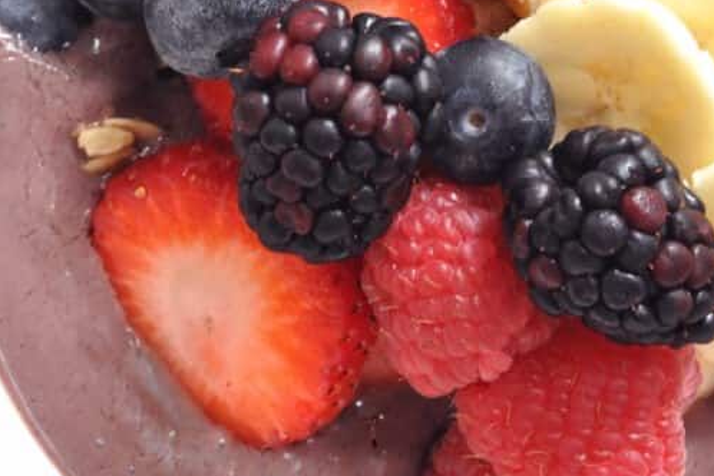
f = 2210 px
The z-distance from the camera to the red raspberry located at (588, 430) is 0.207 metres.
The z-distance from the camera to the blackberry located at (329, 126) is 0.192 metres.
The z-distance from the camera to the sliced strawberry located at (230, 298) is 0.220 metres.
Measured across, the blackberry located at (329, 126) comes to 0.016 metres.
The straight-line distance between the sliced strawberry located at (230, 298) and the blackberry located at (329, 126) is 0.035 metres.
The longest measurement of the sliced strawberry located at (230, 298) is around 0.032 metres.
